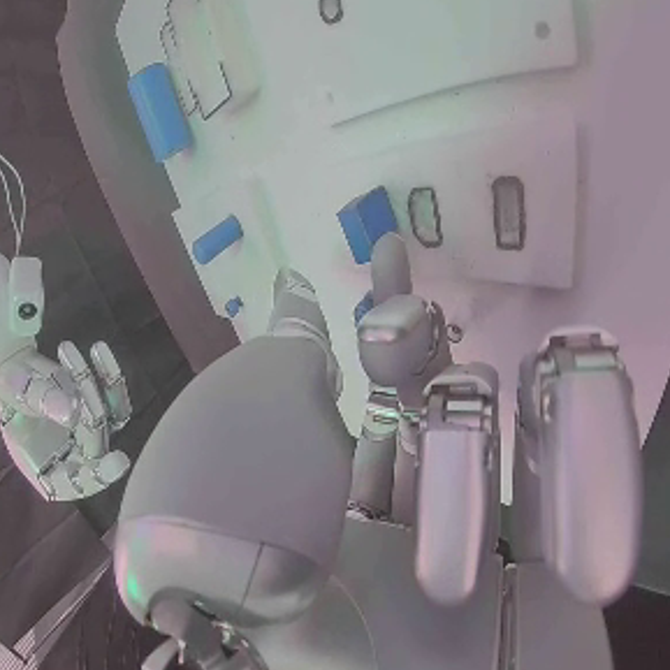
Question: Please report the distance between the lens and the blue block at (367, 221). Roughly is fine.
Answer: 0.13 m

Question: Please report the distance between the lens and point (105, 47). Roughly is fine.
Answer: 0.25 m

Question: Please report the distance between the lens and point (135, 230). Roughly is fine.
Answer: 0.46 m

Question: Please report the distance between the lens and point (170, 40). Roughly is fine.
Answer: 0.16 m

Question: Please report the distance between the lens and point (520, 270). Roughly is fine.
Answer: 0.11 m

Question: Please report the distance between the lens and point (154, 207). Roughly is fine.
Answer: 0.36 m

